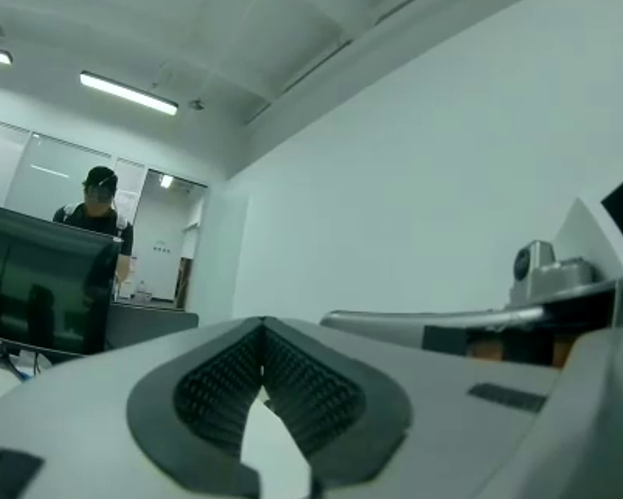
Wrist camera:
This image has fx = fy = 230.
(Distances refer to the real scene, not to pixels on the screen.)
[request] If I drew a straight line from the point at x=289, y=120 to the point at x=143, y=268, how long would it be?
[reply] 273.3 centimetres.
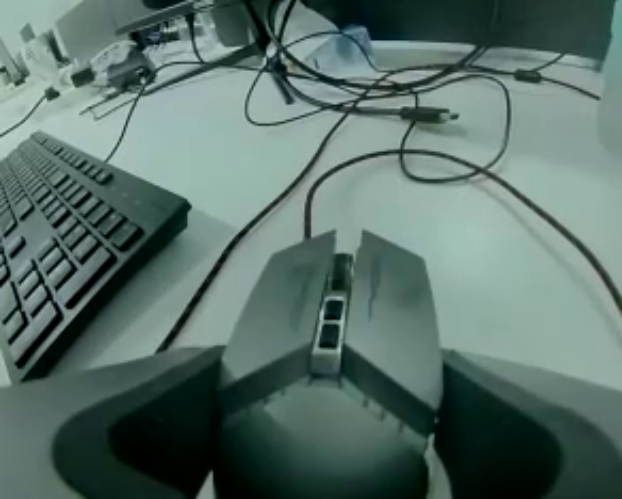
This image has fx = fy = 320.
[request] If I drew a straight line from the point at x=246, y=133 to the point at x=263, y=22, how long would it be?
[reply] 27.2 centimetres.
